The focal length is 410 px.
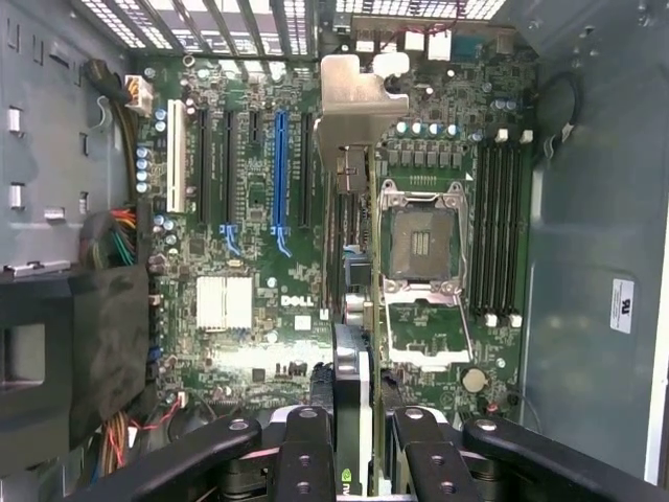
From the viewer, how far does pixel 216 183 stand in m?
0.330

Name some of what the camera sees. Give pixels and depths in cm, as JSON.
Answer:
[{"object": "thin gpu", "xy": [351, 366], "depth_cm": 13.4}, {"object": "green motherboard", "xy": [251, 314], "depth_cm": 33.1}]

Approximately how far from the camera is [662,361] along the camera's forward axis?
19.8 centimetres

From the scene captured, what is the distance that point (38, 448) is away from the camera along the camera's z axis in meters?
0.211

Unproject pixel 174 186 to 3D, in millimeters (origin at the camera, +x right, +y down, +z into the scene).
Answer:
(-123, -53, 317)

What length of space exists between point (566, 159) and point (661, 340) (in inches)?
5.91

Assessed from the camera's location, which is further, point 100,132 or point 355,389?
point 100,132

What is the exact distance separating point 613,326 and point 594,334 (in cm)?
1.8

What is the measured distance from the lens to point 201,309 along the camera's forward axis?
13.02 inches

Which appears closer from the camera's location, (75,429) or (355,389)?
(355,389)

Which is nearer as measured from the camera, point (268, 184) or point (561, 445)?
point (561, 445)

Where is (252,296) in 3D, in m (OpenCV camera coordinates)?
(-0.065, 0.033, 0.330)

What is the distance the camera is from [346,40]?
0.313 metres

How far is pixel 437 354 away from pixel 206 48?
0.944ft

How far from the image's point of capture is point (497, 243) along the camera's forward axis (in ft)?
1.114

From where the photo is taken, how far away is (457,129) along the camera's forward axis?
33.4 cm

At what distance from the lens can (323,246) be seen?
33.6 cm

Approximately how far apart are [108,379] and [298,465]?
0.748 feet
